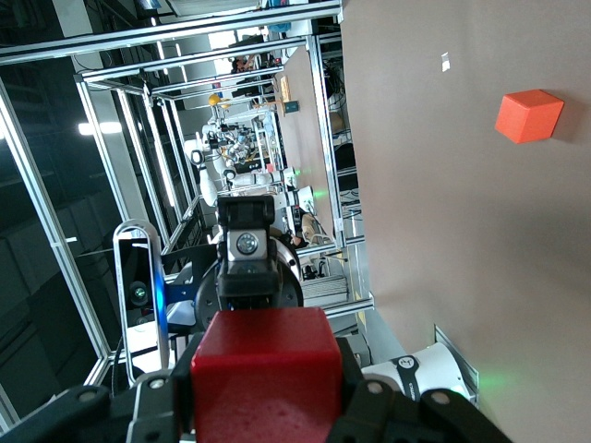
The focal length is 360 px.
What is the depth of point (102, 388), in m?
0.112
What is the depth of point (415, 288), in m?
1.073
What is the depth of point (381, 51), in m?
0.963
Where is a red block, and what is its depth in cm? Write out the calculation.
Pixel: (268, 371)
Edge pixels: (192, 375), (341, 375)
Span in the image = 341 - 192 = 149 px
Real span ≈ 5.0 cm
Depth = focal length · real span / span in the image = 360 · 5.0 / 149 = 12.1 cm
